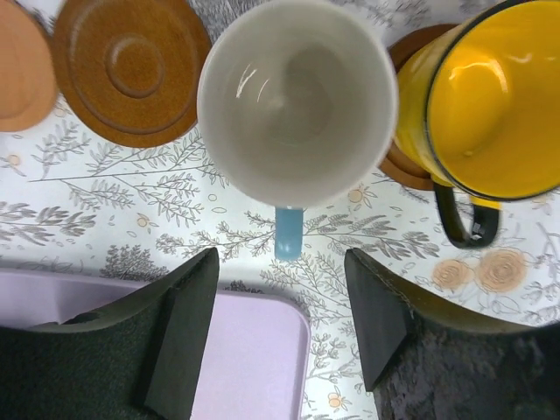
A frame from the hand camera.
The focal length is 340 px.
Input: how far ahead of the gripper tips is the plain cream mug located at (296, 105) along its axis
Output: Around 0.128m forward.
